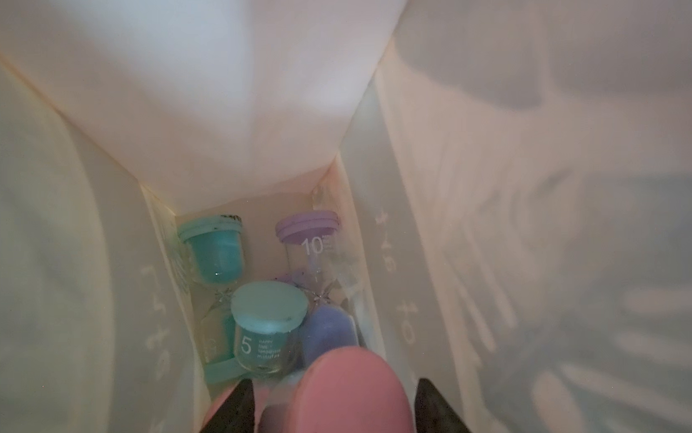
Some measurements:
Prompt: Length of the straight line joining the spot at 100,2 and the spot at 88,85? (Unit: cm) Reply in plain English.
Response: I'd say 2.4cm.

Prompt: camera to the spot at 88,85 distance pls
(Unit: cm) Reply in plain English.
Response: Around 6.4cm.

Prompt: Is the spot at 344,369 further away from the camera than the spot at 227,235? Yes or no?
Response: No

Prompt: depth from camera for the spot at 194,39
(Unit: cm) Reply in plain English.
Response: 5.8cm.

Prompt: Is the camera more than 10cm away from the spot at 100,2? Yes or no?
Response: No

